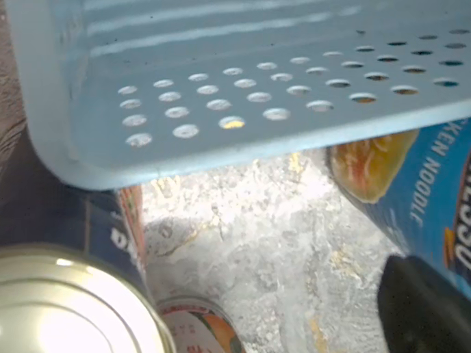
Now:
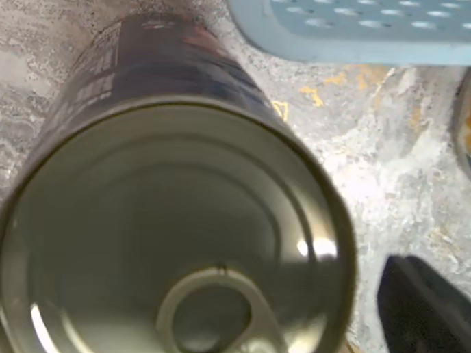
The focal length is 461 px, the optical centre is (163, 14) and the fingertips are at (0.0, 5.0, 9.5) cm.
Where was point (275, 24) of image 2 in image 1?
[84, 164]
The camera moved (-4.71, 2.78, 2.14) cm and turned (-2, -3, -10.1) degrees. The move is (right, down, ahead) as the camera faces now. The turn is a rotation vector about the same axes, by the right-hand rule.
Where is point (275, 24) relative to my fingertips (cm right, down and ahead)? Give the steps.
In image 1: (84, 164)
Lens distortion: small
Without the rotation = (84, 164) rotated by (2, 3, 10.1) degrees = (86, 132)
Shift in x = 86 - 275 = -189 px
Pixels from centre = 86 - 163 = -77 px
Depth = (focal length * move right - pixels from centre * move ahead) / shift = (461 * (-4.71) - (-77) * 2.14) / (-189) = (-2171.31 - (-164.78)) / (-189) = -2006.53 / (-189) = 10.6 cm
Right of the camera = (x - centre x) * depth / focal length = (275 - 163) * 10.6 / 461 = 2.6 cm
Down from the camera = (y - centre y) * depth / focal length = (24 - 14) * 10.6 / 461 = 0.2 cm
From the fingertips = (right, down, depth) - fingertips = (2.6, 0.2, 10.6) - (0.0, 5.0, 9.5) = (2.6, -4.8, 1.1) cm
Between the fingers? no
